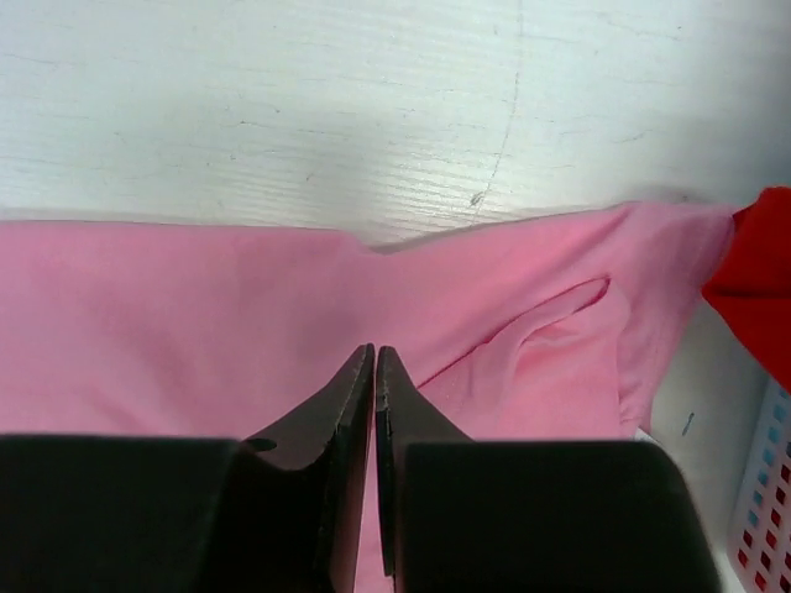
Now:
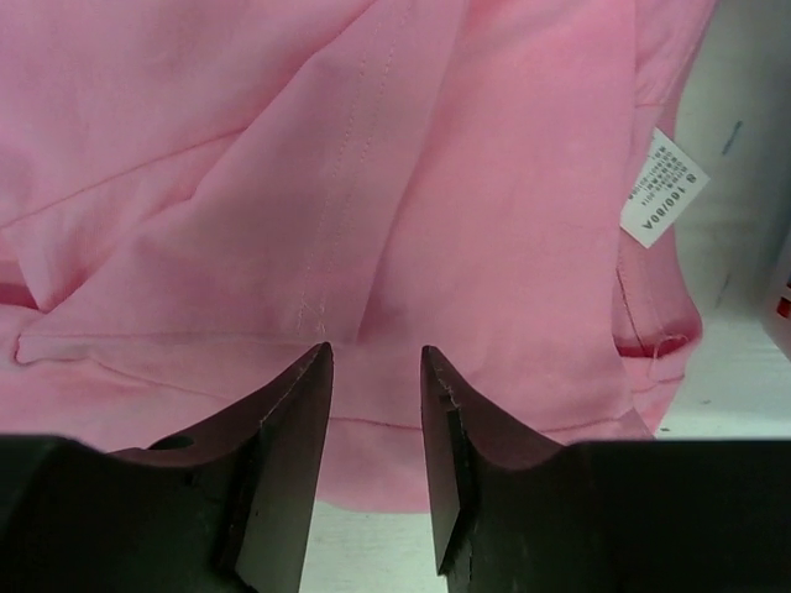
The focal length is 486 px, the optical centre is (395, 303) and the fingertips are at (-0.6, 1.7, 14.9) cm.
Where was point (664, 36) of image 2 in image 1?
[637, 383]
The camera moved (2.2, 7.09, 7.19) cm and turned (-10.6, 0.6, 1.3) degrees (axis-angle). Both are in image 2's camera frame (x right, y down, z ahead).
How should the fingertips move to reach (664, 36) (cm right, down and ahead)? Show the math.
In image 1: (637, 383)
Lens distortion: small
Without the rotation = (637, 383) rotated by (10.6, -0.6, -1.3) degrees = (629, 287)
Shift in y = 287 - 36 = 251 px
Pixels from centre = 287 - 303 = -16 px
Depth = (focal length · move down - pixels from centre · move ahead) / shift = (486 · 7.09 - (-16) · 7.19) / 251 = (3445.74 - (-115.04)) / 251 = 3560.78 / 251 = 14.2 cm
Right of the camera ≈ 8.0 cm
Down from the camera ≈ -7.9 cm
Offset = (right, down, depth) - fingertips = (8.0, -7.9, 14.2) - (-0.6, 1.7, 14.9) = (8.6, -9.6, -0.7) cm
Between the fingers? no
